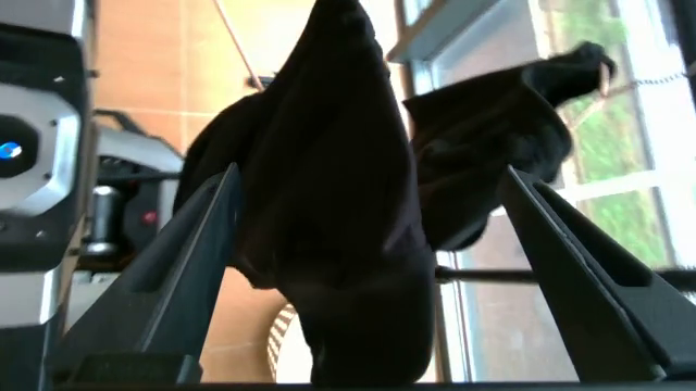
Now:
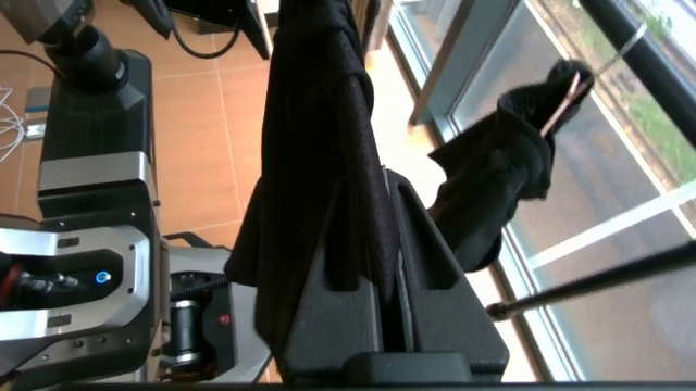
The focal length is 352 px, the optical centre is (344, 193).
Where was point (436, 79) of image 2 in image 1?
[428, 21]
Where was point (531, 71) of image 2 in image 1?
[525, 42]
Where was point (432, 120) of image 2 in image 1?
[409, 61]
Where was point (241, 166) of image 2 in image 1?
[194, 52]
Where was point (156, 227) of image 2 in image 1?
[89, 104]
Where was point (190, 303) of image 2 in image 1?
[111, 190]
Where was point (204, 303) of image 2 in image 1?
[129, 195]
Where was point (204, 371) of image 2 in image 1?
[118, 264]
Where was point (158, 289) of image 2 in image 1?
[84, 180]
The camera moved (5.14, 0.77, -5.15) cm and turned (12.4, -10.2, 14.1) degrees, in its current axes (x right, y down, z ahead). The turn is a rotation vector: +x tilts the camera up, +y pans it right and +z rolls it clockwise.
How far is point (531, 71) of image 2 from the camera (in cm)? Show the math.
Match in image 1: (525, 42)
Lens distortion: small
Without the rotation = (525, 42) rotated by (-12.4, 10.2, -14.1) degrees = (557, 68)
Disparity in x = 557 - 531 = 26 px
Pixels from centre = 557 - 344 = 213 px
Depth = (focal length * move right - pixels from centre * move ahead) / disparity = (352 * 5.14 - 213 * (-5.15)) / 26 = (1809.28 - (-1096.95)) / 26 = 2906.23 / 26 = 111.8 cm
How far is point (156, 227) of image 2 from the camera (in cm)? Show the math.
Match in image 1: (89, 104)
Lens distortion: small
Without the rotation = (89, 104) rotated by (-12.4, 10.2, -14.1) degrees = (173, 236)
Disparity in x = 173 - 156 = 17 px
Pixels from centre = 173 - 344 = -171 px
Depth = (focal length * move right - pixels from centre * move ahead) / disparity = (352 * 5.14 - (-171) * (-5.15)) / 17 = (1809.28 - 880.65) / 17 = 928.63 / 17 = 54.6 cm
